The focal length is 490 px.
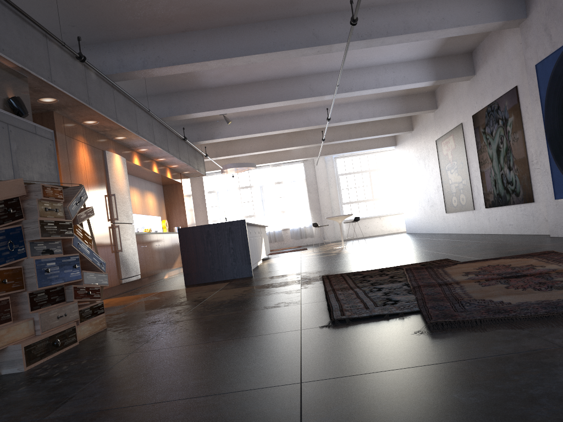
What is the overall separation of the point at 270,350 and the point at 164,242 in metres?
8.93

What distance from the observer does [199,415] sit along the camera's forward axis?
181cm

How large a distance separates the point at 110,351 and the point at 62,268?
0.95m

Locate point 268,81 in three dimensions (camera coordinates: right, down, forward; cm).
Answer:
(-74, -304, 1051)

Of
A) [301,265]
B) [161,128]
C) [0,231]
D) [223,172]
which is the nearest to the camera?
[0,231]

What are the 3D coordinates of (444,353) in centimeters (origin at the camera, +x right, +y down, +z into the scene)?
(64, 59, 217)

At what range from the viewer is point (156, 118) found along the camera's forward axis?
32.8 ft

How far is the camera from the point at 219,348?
291 cm

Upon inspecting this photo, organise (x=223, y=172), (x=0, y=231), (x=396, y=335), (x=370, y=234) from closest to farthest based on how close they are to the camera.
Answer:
(x=396, y=335) → (x=0, y=231) → (x=223, y=172) → (x=370, y=234)

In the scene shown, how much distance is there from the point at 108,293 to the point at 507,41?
8214mm

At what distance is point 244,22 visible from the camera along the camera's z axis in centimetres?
755

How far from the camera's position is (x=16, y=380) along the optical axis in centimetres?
280

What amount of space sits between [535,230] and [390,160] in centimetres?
1377

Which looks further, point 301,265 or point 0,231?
point 301,265

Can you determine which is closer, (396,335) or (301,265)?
(396,335)

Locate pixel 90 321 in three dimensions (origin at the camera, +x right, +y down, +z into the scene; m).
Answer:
(-1.79, 0.84, 4.13)

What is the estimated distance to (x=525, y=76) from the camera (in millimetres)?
8366

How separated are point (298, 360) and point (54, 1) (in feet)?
19.9

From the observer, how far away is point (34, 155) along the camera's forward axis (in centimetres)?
504

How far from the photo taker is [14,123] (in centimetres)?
475

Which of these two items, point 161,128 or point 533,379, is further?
point 161,128

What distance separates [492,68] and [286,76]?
4.19 metres

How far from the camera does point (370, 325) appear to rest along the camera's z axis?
2995mm
